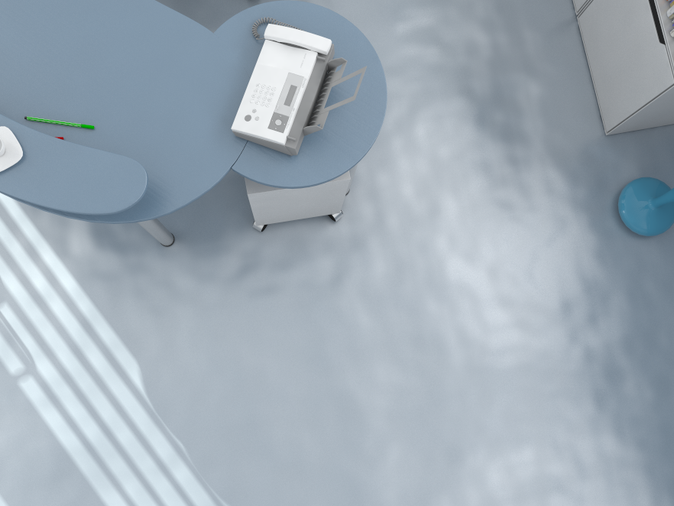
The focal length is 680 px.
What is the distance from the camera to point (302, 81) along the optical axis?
2085 millimetres

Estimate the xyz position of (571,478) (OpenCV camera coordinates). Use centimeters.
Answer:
(98, 94, 278)

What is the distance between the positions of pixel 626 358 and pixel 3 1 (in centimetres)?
270

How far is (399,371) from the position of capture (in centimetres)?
281

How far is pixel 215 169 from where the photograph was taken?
2117 millimetres

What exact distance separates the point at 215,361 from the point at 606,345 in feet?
5.44

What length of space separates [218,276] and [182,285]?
151mm

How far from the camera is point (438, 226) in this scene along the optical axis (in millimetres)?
2914

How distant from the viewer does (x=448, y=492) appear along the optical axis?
2.74 m

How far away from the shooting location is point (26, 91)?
6.94ft

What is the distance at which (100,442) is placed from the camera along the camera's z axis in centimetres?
269

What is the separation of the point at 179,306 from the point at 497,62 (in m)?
1.76

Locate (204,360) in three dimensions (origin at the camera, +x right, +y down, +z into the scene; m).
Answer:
(-0.54, 0.44, 2.77)

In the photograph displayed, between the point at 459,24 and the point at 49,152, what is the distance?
1.92 meters

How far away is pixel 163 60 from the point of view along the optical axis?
2160mm

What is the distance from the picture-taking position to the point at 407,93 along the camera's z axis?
2999 mm

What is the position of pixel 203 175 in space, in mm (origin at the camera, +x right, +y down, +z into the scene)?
(-412, -240, 2111)

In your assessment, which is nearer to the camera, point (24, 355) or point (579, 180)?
point (24, 355)

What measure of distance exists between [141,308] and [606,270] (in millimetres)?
1983

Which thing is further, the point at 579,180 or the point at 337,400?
the point at 579,180
